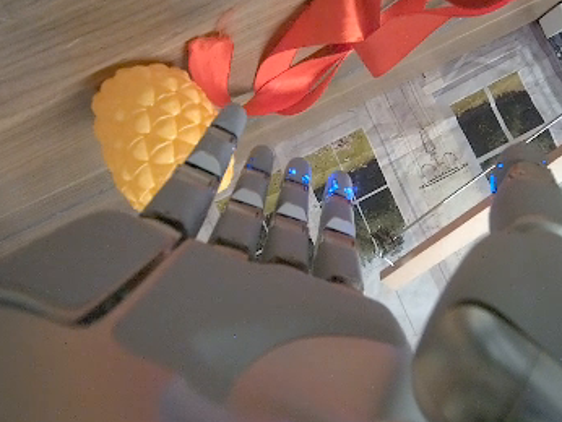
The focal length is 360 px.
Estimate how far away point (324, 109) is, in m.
0.652
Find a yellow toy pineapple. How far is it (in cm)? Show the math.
Position in the image: (155, 111)
Opposite edges: (107, 163), (184, 73)
Size in pixels = √((184 - 107)² + (163 - 73)²) = 118 px
True size ≈ 7.7 cm
Distance = focal length × true size / size in pixels = 360 × 7.7 / 118 = 23.5 cm
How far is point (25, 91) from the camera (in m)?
0.221
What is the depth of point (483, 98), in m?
0.782
